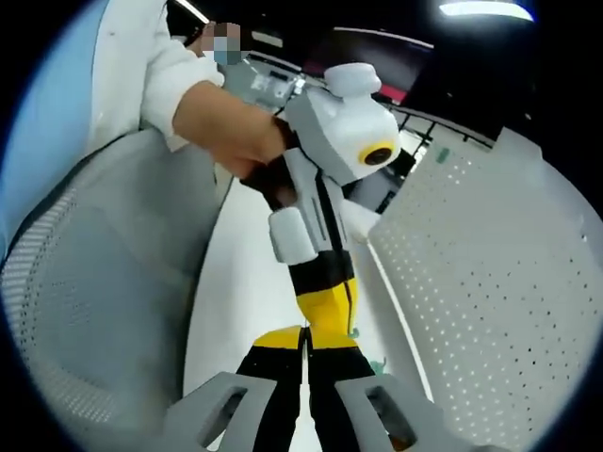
Which is more close to camera, pixel (393, 365) or pixel (169, 165)? Reply in plain English.
Answer:
Pixel (169, 165), by the look of it.
Which one is farther, camera-wise: pixel (215, 266) or pixel (310, 165)? Reply in plain English.
Answer:
Pixel (215, 266) is deeper.
depth check: pixel (268, 86) vs pixel (440, 354), which is farther
Reply in plain English.
Answer:
Pixel (268, 86) is further.
What's the as-the-crow-flies distance from pixel (169, 165) to pixel (440, 354)? No need to be exact. Reply in plain English.
Answer:
Just about 50 cm.
I'd like to know the distance between pixel (268, 86) and pixel (393, 365). No need to be exact. Reply in plain English.
Answer:
~592 cm
How far away does pixel (214, 98) sit from the point where this was shot? No need to be exact. Reply in plain English.
Answer:
12 cm from the camera.
